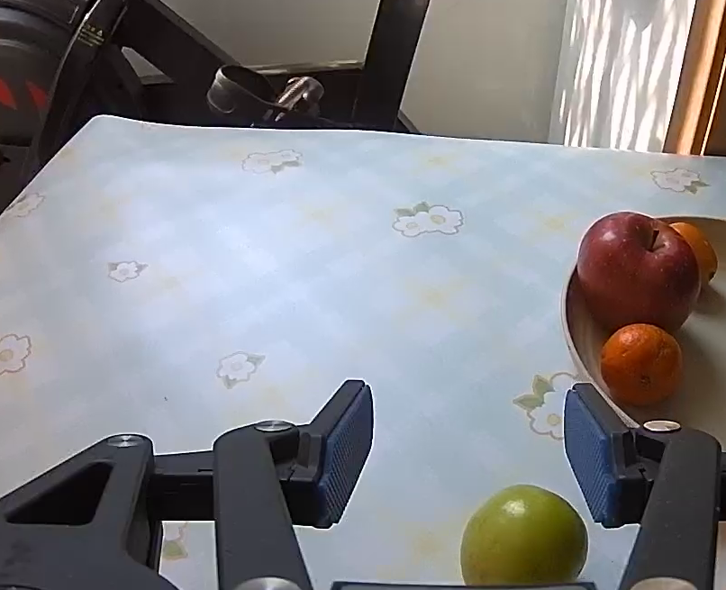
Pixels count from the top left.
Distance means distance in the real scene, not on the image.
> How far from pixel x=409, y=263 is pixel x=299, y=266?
6.5 cm
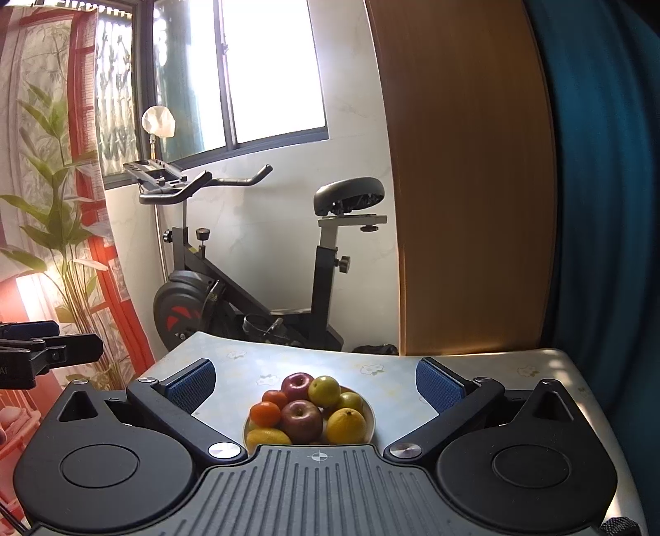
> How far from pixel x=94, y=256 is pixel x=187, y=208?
64.9 cm
